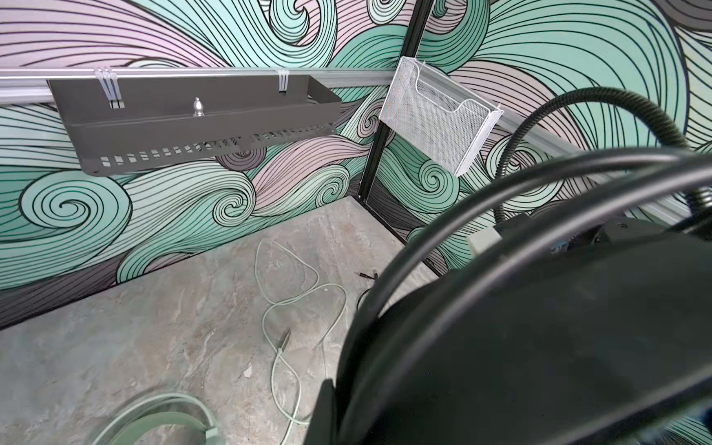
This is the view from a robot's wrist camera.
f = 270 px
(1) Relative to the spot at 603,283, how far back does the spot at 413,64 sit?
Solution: 61.3 cm
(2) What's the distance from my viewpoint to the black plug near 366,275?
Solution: 75.5 cm
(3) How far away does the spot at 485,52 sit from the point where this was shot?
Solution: 65.9 cm
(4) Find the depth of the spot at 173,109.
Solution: 44.0 cm
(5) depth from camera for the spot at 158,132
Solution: 33.8 cm
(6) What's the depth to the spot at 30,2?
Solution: 31.4 cm
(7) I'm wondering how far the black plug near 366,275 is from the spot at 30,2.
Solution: 71.4 cm
